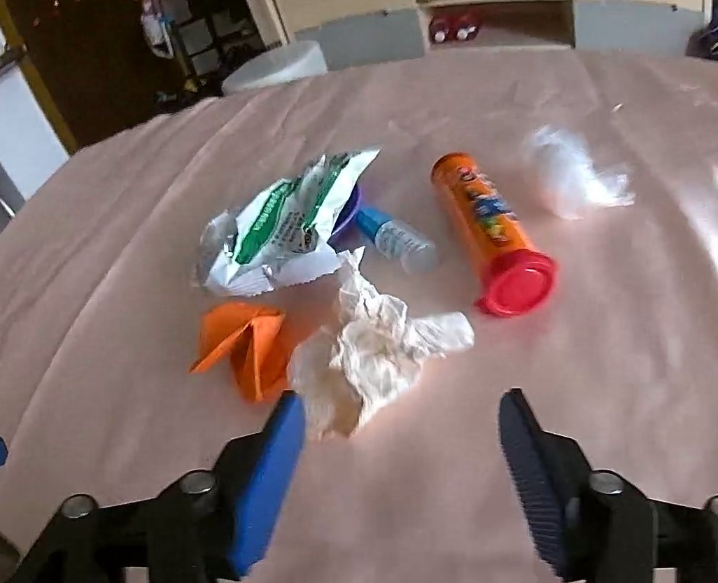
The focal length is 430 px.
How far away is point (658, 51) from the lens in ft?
3.157

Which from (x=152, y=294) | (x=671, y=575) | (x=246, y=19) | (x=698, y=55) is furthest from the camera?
(x=246, y=19)

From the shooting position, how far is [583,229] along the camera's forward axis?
19.0cm

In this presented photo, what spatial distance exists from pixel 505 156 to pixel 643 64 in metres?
0.225

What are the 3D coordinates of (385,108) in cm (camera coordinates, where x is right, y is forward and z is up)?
(2.0, 33.9, 15.3)

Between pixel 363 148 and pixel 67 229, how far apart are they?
0.339m

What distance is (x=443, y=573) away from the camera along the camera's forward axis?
4.49 inches

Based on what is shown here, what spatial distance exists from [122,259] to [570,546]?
1.092 ft

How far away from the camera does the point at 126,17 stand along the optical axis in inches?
67.93

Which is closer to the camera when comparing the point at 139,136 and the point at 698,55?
the point at 139,136

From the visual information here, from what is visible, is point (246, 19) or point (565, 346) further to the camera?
point (246, 19)

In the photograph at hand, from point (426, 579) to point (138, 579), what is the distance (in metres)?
0.121

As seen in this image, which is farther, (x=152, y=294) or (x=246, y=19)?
(x=246, y=19)

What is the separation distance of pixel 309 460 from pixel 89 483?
0.126 metres

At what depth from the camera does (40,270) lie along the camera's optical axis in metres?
0.351

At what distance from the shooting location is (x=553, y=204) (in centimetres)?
19.2

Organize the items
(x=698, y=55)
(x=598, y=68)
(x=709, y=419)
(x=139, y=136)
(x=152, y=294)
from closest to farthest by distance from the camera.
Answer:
1. (x=709, y=419)
2. (x=152, y=294)
3. (x=598, y=68)
4. (x=139, y=136)
5. (x=698, y=55)

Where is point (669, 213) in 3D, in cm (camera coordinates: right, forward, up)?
(16.1, 18.0, 4.2)

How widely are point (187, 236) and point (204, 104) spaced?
0.310 metres

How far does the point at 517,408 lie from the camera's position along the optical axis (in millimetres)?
100

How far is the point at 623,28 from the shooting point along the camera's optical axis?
3.157 feet

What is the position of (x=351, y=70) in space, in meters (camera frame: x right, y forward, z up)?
(-0.012, 0.434, 0.245)

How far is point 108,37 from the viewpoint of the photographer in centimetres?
174.4
